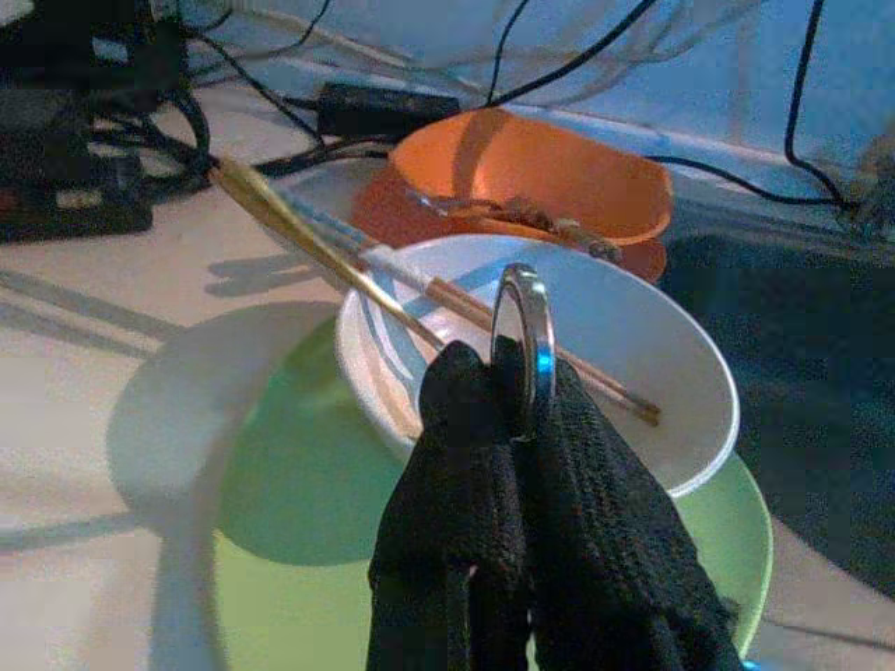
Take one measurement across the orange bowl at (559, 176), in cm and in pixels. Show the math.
Real size ~ 18.7 cm
Edges: (407, 137), (671, 205)
Size in pixels = sqrt((671 - 407)**2 + (205 - 137)**2) = 273 px
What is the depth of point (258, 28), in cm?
52.5
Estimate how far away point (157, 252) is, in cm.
35.8
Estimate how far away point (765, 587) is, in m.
0.226
